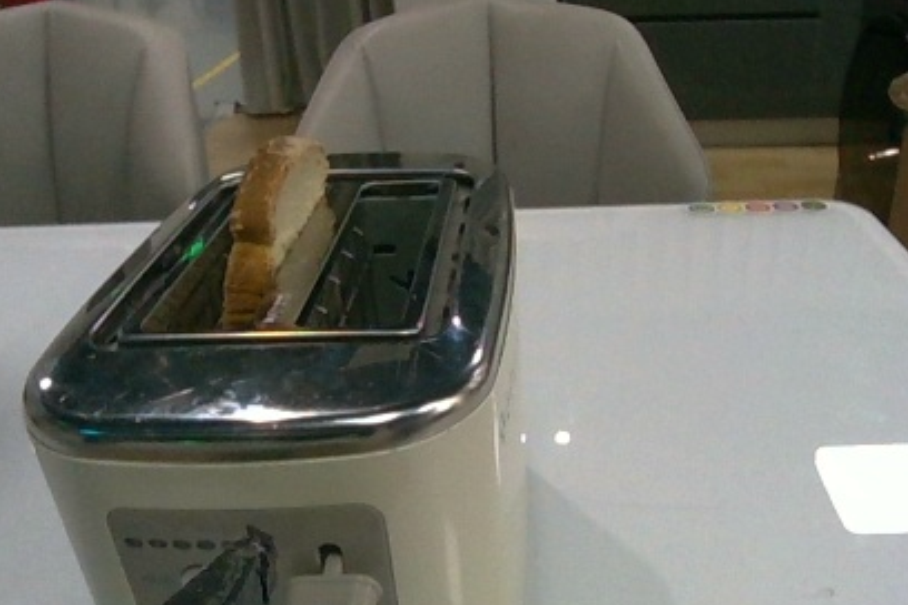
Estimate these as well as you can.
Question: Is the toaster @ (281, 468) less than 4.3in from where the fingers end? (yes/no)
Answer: No

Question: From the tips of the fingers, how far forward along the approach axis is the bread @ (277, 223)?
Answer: Close to 231mm.

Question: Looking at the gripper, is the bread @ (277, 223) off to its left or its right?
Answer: Left, I think.

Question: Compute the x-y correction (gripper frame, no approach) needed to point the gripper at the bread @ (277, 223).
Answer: In the gripper frame, pointing the fingers straight at the bread @ (277, 223) calls for a shift of 102mm left and 56mm down.

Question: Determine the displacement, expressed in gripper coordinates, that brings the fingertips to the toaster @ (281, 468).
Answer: The gripper should go 77mm left, 85mm down and 122mm forward.

